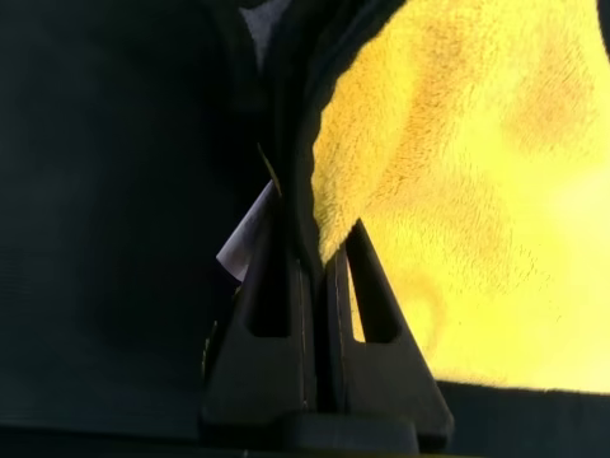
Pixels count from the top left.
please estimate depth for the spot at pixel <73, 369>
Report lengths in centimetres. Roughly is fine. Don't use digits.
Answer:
Twelve centimetres.
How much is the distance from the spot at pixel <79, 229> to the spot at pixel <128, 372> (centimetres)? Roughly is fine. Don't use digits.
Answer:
Five centimetres.
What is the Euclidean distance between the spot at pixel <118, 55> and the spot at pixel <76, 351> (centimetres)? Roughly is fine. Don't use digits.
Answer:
Nine centimetres.
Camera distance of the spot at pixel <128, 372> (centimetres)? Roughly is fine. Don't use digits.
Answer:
Twelve centimetres.
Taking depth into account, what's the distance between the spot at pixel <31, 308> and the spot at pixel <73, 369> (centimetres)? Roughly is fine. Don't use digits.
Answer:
Two centimetres.
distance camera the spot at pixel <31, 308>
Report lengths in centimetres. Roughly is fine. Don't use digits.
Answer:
Eleven centimetres.
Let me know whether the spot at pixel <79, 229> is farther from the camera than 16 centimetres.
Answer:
No.
